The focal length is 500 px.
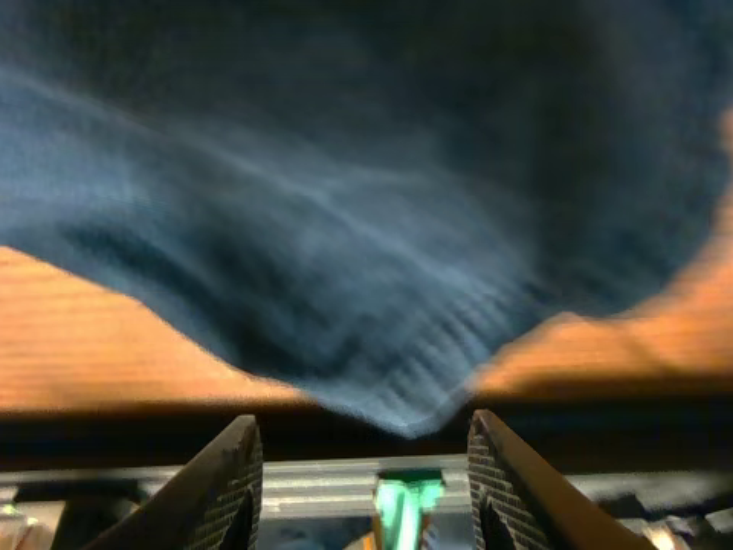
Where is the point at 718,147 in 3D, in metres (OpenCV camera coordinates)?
(0.068, -0.025, 0.096)

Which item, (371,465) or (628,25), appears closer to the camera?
(628,25)

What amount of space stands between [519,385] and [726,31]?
0.369 feet

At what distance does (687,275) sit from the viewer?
12.4 cm

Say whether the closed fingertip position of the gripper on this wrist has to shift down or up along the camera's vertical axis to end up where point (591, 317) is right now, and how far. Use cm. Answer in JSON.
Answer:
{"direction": "up", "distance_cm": 2.3}

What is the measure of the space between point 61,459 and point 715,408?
8.80 inches

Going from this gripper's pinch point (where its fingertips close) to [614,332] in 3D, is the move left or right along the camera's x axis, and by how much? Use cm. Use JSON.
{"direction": "right", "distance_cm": 7.2}

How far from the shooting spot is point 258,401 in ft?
0.536

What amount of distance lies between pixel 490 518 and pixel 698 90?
8.2 cm

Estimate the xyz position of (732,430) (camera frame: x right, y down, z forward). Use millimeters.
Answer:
(119, 50, 161)

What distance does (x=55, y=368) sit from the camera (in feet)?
0.484

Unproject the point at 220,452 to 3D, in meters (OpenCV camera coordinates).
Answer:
(-0.022, 0.027, 0.076)

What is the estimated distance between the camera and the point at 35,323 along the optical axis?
0.131 meters

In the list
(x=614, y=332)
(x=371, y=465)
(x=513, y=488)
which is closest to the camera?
(x=513, y=488)

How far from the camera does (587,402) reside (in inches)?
6.69

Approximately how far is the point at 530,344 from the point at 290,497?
101mm

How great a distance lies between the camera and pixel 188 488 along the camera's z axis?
65mm

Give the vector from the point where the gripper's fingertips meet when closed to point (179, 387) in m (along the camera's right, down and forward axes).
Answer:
(-0.058, 0.001, 0.061)

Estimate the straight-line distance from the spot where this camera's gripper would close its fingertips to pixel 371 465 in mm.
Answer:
73

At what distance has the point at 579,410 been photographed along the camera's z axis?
0.170 metres

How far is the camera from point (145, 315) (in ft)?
0.426

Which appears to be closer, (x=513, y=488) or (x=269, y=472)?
(x=513, y=488)

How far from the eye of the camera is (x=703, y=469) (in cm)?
15.5

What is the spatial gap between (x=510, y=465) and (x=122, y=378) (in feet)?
0.411

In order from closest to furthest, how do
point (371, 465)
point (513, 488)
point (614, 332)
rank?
point (513, 488) → point (614, 332) → point (371, 465)

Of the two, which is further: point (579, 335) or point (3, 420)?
point (3, 420)

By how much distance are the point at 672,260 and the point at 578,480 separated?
7.7 cm
